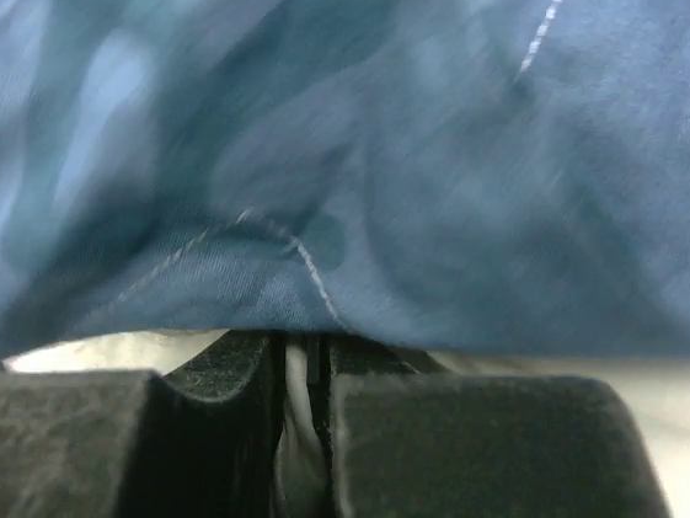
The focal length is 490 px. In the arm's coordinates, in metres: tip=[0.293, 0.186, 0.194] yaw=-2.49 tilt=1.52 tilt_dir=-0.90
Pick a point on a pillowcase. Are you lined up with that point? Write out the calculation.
Pillowcase: at (362, 137)
Spot straight below the gripper: (304, 284)
Gap right in the picture ≈ 0.038 m
Gap up in the picture ≈ -0.001 m
Picture right, in the arm's axes = (cos(yaw), sin(yaw)) = (cos(-2.49), sin(-2.49)) = (-0.795, -0.606)
Picture up, in the arm's axes = (-sin(yaw), cos(yaw)) = (0.606, -0.795)
Move = gap right × picture right + gap up × picture up = 0.038 × (-0.795, -0.606) + (-0.001) × (0.606, -0.795) = (-0.031, -0.022) m
Target = tip + move = (0.293, 0.186) + (-0.031, -0.022) = (0.262, 0.164) m
Length of the move = √((-0.031)² + (-0.022)²) = 0.038 m
Lined up (within 0.02 m)? 0.038 ≥ 0.02, so no
